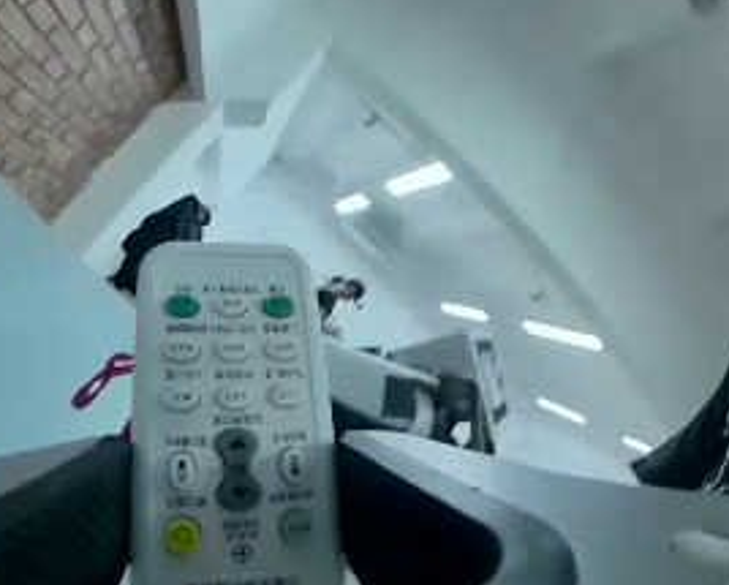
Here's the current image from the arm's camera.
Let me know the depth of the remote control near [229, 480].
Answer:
84 millimeters
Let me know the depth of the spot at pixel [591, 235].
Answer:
2404 millimeters
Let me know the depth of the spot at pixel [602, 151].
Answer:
2402 millimeters
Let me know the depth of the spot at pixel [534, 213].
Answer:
2238 millimeters
